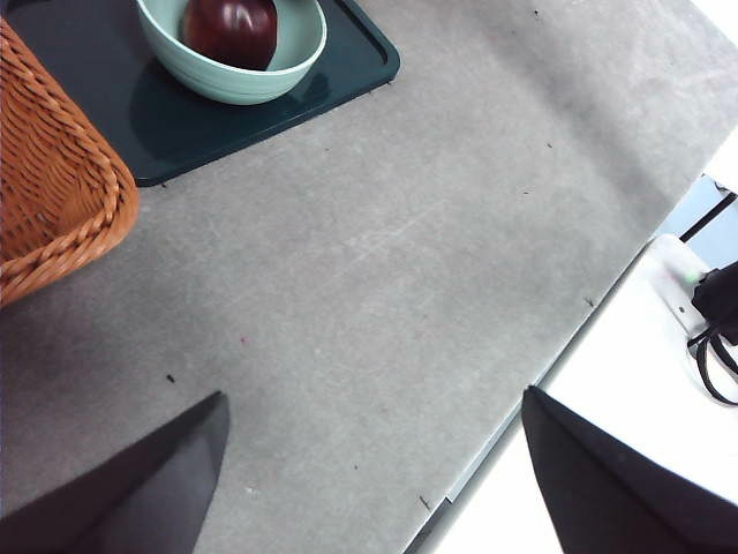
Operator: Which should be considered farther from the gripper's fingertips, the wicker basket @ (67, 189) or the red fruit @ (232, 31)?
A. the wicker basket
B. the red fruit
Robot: B
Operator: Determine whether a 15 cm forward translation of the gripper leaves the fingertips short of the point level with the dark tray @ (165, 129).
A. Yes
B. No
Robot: A
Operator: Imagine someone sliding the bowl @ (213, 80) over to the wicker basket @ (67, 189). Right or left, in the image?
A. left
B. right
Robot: A
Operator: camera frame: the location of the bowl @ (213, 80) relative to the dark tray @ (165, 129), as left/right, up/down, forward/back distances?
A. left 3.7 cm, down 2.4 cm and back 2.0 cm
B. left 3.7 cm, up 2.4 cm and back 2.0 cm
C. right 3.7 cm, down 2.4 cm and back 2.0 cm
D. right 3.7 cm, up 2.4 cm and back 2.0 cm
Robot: D
